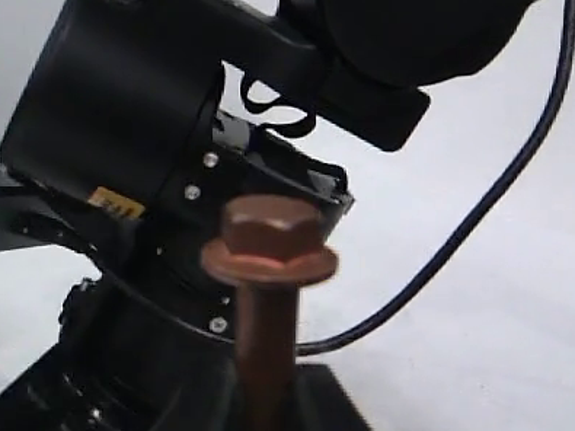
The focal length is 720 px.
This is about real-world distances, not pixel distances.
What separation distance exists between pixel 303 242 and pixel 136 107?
0.407 ft

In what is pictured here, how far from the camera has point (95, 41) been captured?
202mm

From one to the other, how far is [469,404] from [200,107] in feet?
0.968

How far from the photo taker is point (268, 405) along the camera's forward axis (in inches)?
4.09

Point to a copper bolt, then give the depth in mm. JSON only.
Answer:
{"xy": [267, 345], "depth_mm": 102}

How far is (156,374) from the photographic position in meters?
0.235

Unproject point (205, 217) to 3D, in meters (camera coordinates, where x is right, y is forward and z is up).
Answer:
(-0.026, 0.226, -0.001)

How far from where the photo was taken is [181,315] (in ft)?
0.762

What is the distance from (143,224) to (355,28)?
0.299 feet

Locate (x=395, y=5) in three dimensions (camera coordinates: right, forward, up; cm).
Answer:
(3.2, 21.7, 6.3)

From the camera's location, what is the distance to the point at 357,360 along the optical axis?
0.457 meters

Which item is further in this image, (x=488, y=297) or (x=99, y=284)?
(x=488, y=297)

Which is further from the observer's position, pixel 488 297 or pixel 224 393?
pixel 488 297

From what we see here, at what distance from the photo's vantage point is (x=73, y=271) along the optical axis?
0.498 m

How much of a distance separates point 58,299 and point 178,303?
10.12 inches

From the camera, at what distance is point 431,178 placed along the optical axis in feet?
2.662

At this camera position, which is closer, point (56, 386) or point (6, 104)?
point (56, 386)

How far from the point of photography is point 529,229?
0.734 metres
